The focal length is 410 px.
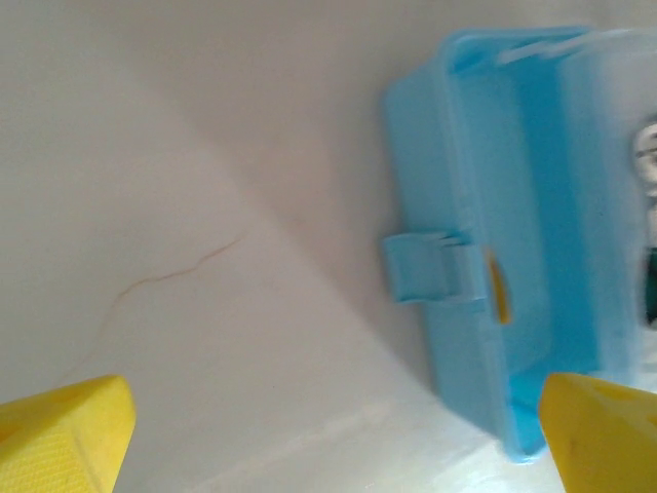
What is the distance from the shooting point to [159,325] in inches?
8.74

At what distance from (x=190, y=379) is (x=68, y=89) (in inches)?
6.52

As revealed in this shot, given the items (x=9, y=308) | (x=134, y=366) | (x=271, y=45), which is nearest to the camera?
(x=9, y=308)

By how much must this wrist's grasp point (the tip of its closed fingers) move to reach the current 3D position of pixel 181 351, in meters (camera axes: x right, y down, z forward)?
(-0.085, 0.025, 0.134)

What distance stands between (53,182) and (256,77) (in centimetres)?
12.4

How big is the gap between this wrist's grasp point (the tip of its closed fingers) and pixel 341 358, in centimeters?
18.4

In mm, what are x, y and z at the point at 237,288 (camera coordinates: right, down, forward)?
(-54, 25, 241)

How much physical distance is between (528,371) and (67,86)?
383 mm

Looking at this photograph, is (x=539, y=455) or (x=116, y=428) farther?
(x=539, y=455)

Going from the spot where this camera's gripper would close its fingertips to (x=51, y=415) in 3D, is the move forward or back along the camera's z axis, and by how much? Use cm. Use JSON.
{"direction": "back", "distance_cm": 2.2}

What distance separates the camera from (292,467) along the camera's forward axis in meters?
0.259

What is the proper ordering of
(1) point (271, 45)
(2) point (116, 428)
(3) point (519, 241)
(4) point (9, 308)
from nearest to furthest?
(2) point (116, 428)
(4) point (9, 308)
(1) point (271, 45)
(3) point (519, 241)

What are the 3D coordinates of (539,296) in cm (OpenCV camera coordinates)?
(18.6, 4.5, 35.5)

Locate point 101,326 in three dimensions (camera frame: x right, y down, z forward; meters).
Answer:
(-0.119, 0.042, 0.209)

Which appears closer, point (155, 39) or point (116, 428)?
point (116, 428)

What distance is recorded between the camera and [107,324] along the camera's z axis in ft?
0.691

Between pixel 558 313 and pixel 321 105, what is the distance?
0.270m

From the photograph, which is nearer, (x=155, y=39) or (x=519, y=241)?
(x=155, y=39)

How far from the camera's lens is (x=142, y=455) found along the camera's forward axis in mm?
219

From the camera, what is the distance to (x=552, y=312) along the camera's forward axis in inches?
14.05

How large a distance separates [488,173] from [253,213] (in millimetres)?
195

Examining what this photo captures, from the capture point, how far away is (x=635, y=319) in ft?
0.970

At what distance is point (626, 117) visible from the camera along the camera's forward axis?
28.3cm

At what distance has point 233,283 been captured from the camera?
0.240 meters

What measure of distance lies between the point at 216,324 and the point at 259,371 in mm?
41

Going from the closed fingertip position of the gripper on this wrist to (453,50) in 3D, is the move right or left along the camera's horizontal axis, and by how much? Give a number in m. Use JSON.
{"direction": "right", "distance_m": 0.066}

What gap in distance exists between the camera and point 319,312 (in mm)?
265
